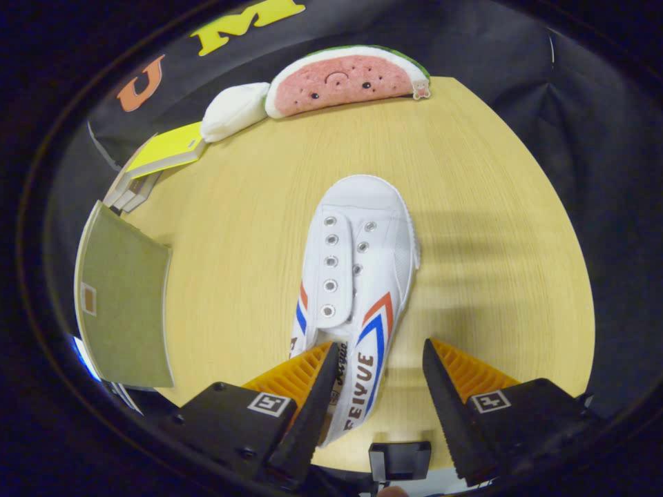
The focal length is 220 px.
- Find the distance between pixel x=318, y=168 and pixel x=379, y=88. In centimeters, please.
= 21.8
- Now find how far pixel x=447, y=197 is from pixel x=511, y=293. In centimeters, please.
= 12.2
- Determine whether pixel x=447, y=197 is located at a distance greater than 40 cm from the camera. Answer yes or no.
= no
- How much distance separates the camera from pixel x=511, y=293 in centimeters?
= 13.7
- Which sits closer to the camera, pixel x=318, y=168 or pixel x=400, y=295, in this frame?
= pixel x=400, y=295
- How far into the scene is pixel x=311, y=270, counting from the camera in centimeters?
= 15.5
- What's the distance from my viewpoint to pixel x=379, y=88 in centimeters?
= 27.7
